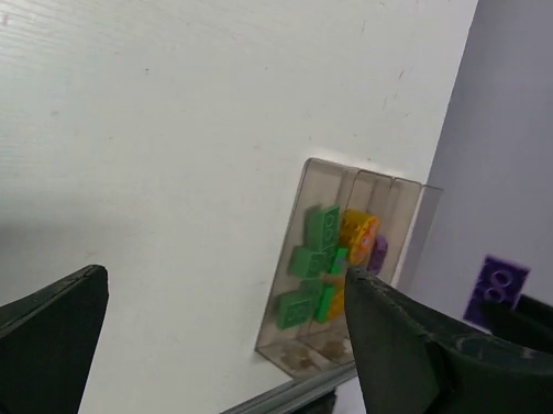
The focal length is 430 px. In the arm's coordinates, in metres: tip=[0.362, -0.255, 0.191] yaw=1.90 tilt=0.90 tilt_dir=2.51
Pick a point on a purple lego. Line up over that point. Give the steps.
Purple lego: at (502, 278)
Where the gripper would land: (24, 174)
Gap right in the image ≈ 0.283 m
Gap up in the image ≈ -0.106 m
Image right, in the arm's axes = (cos(yaw), sin(yaw)) = (cos(1.90), sin(1.90)) = (-0.323, 0.946)
Image up, in the arm's axes = (-sin(yaw), cos(yaw)) = (-0.946, -0.323)
Move = gap right · image right + gap up · image up = 0.283 · (-0.323, 0.946) + (-0.106) · (-0.946, -0.323) = (0.009, 0.302) m
Goal = tip + move = (0.362, -0.255) + (0.009, 0.302) = (0.371, 0.047) m
Distance to move = √(0.009² + 0.302²) = 0.302 m
Lined up before the move (within 0.02 m)? 0.302 ≥ 0.02, so no
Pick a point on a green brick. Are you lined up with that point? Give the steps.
Green brick: at (324, 221)
Where the gripper would land: (24, 174)
Gap right in the image ≈ 0.277 m
Gap up in the image ≈ -0.104 m
Image right, in the arm's axes = (cos(yaw), sin(yaw)) = (cos(1.90), sin(1.90)) = (-0.323, 0.946)
Image up, in the arm's axes = (-sin(yaw), cos(yaw)) = (-0.946, -0.323)
Move = gap right · image right + gap up · image up = 0.277 · (-0.323, 0.946) + (-0.104) · (-0.946, -0.323) = (0.009, 0.296) m
Goal = tip + move = (0.362, -0.255) + (0.009, 0.296) = (0.371, 0.041) m
Distance to move = √(0.009² + 0.296²) = 0.296 m
Lined up (within 0.02 m)? 0.296 ≥ 0.02, so no
